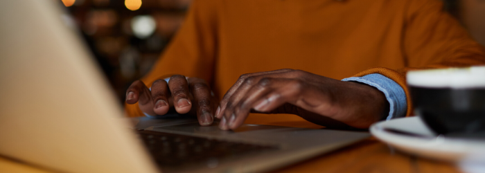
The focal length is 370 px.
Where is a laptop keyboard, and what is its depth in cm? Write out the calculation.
Position in the image: (194, 149)
Opposite edges: (145, 145), (277, 148)
Size in pixels = √((277 − 145)² + (148 − 145)²) = 132 px
True size ≈ 19.0 cm
Depth = focal length × true size / size in pixels = 370 × 19.0 / 132 = 53.3 cm
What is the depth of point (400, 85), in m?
0.781
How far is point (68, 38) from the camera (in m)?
0.368
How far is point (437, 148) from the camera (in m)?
0.447
